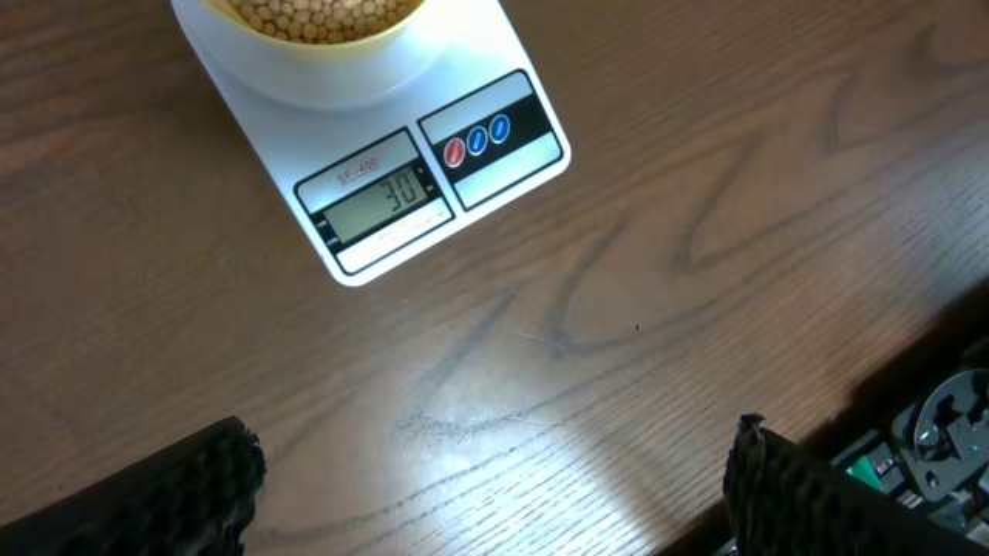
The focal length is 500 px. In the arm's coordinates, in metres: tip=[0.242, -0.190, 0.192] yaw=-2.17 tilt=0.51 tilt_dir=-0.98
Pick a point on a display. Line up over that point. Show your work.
Display: at (396, 193)
Where the gripper would land: (426, 341)
Offset right in the picture ≈ -0.018 m
Offset up in the picture ≈ 0.082 m
Picture right, in the arm's axes = (cos(yaw), sin(yaw)) = (cos(-2.17), sin(-2.17)) = (-0.564, -0.826)
Picture up, in the arm's axes = (-sin(yaw), cos(yaw)) = (0.826, -0.564)
Move = offset right * picture right + offset up * picture up = -0.018 * (-0.564, -0.826) + 0.082 * (0.826, -0.564) = (0.078, -0.031) m
New position = tip + move = (0.242, -0.190) + (0.078, -0.031) = (0.320, -0.221) m
Distance to move = sqrt(0.078^2 + (-0.031)^2) = 0.084 m
Already lined up (within 0.02 m)? 0.084 >= 0.02, so no
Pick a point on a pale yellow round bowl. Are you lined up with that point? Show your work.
Pale yellow round bowl: at (348, 51)
Where the gripper would land: (426, 341)
Offset right in the picture ≈ -0.039 m
Offset up in the picture ≈ 0.132 m
Picture right, in the arm's axes = (cos(yaw), sin(yaw)) = (cos(-2.17), sin(-2.17)) = (-0.564, -0.826)
Picture up, in the arm's axes = (-sin(yaw), cos(yaw)) = (0.826, -0.564)
Move = offset right * picture right + offset up * picture up = -0.039 * (-0.564, -0.826) + 0.132 * (0.826, -0.564) = (0.131, -0.042) m
New position = tip + move = (0.242, -0.190) + (0.131, -0.042) = (0.373, -0.232) m
Distance to move = sqrt(0.131^2 + (-0.042)^2) = 0.138 m
Lined up (within 0.02 m)? 0.138 >= 0.02, so no
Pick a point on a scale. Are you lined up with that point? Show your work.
Scale: at (396, 162)
Where the gripper would land: (426, 341)
Offset right in the picture ≈ -0.018 m
Offset up in the picture ≈ 0.098 m
Picture right, in the arm's axes = (cos(yaw), sin(yaw)) = (cos(-2.17), sin(-2.17)) = (-0.564, -0.826)
Picture up, in the arm's axes = (-sin(yaw), cos(yaw)) = (0.826, -0.564)
Move = offset right * picture right + offset up * picture up = -0.018 * (-0.564, -0.826) + 0.098 * (0.826, -0.564) = (0.091, -0.040) m
New position = tip + move = (0.242, -0.190) + (0.091, -0.040) = (0.333, -0.230) m
Distance to move = sqrt(0.091^2 + (-0.040)^2) = 0.099 m
Lined up (within 0.02 m)? 0.099 >= 0.02, so no
